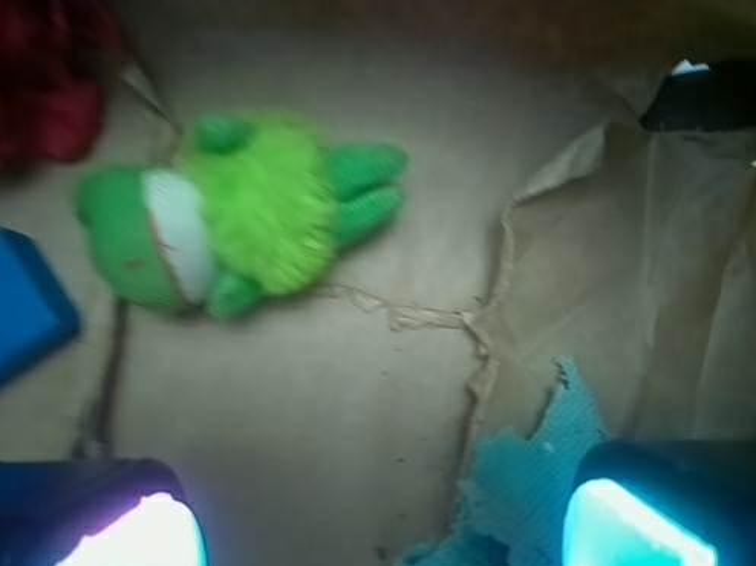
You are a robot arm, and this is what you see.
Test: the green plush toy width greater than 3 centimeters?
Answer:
Yep
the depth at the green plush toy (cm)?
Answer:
Around 11.3 centimeters
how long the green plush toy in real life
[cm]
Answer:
Around 7.5 centimeters
